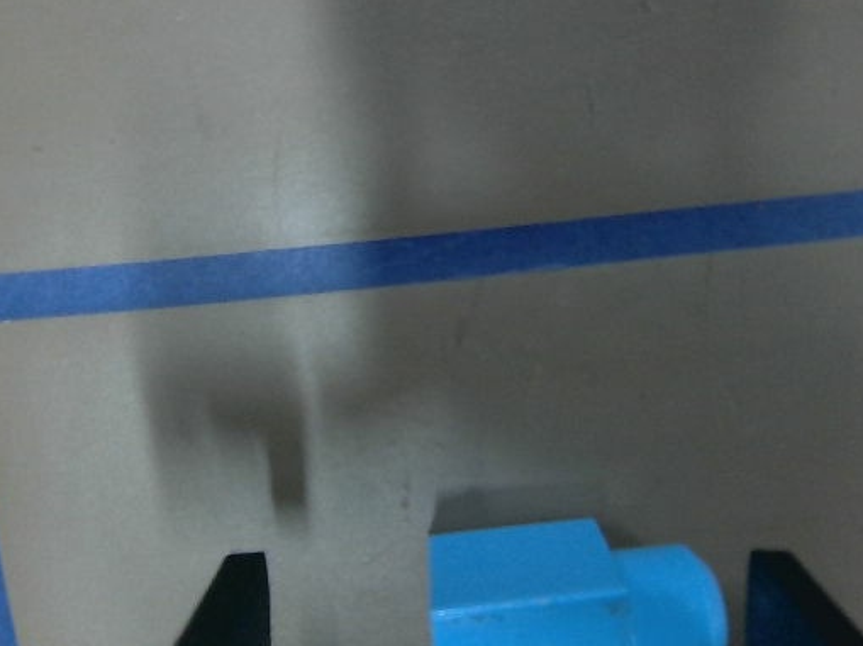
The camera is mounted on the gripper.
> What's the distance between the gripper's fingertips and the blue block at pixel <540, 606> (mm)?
About 15 millimeters
